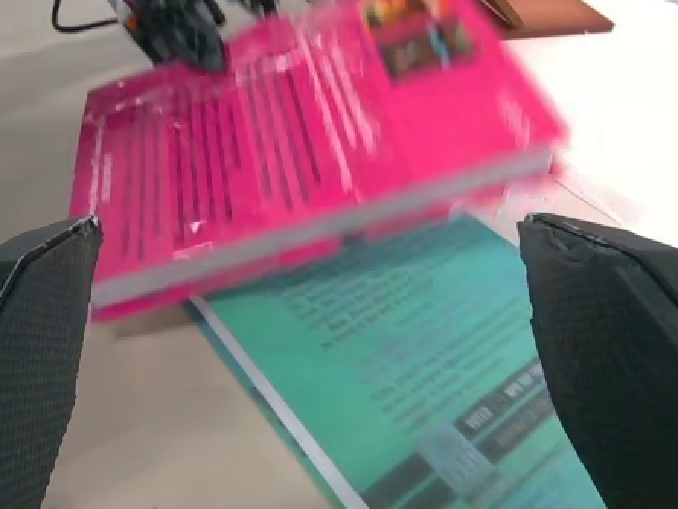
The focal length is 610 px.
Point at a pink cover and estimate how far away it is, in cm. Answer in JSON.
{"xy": [378, 93], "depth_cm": 31.6}
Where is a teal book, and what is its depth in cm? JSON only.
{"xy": [389, 352], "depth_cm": 28.9}
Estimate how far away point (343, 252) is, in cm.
34.1
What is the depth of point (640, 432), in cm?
6.8
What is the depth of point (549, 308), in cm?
9.1
